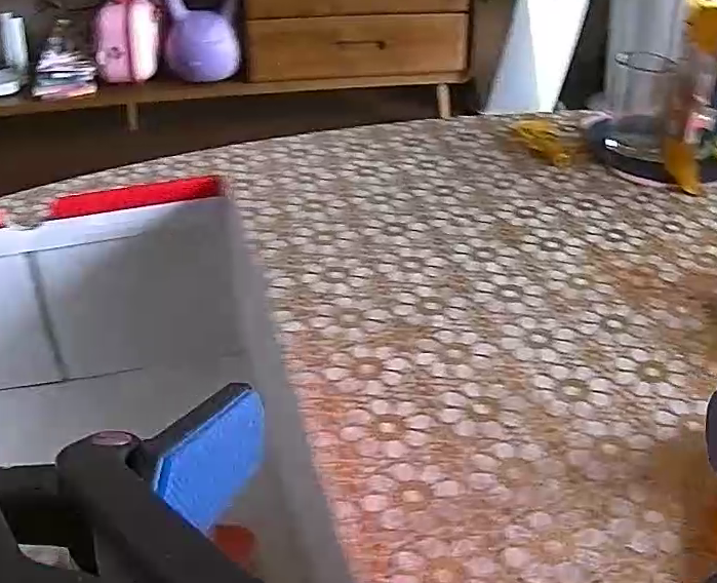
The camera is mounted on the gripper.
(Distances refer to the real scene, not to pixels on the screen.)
Straight-line distance, pixel (510, 536) to pixel (450, 462): 0.049 m.
The distance between the lens and pixel (450, 462) is 0.336 m.
Pixel (510, 536) sits 0.299 m from the camera.
Looking through the camera, pixel (532, 570) is about 0.284 m away.
Measured in 3D, the distance from pixel (655, 45) to pixel (546, 100) is 0.292 m.
Comparing pixel (303, 197) with pixel (655, 45), the object at greater depth is pixel (655, 45).
Comparing pixel (546, 100) and pixel (574, 423), the more distant object is pixel (546, 100).
